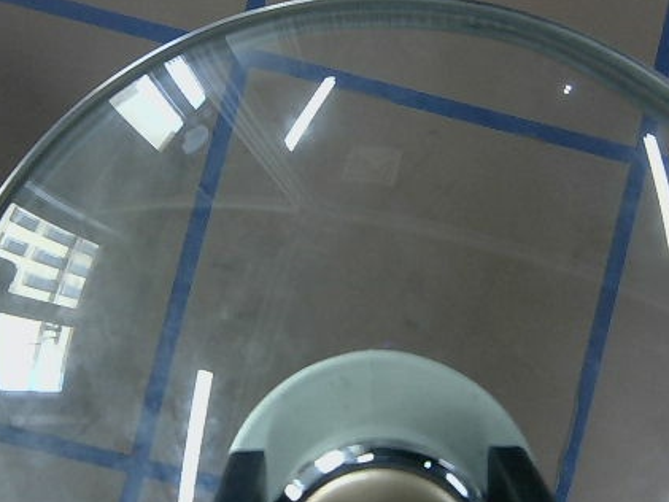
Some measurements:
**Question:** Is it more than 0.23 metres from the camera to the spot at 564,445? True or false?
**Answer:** True

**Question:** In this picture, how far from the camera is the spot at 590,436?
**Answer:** Approx. 0.426 metres

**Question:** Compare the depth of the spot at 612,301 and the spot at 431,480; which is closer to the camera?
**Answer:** The spot at 431,480

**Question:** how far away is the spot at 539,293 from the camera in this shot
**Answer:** Approx. 0.420 metres

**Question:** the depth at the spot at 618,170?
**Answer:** Approx. 0.398 metres

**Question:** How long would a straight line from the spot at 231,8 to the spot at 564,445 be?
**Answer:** Approx. 0.312 metres

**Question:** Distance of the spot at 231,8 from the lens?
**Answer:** Approx. 0.405 metres

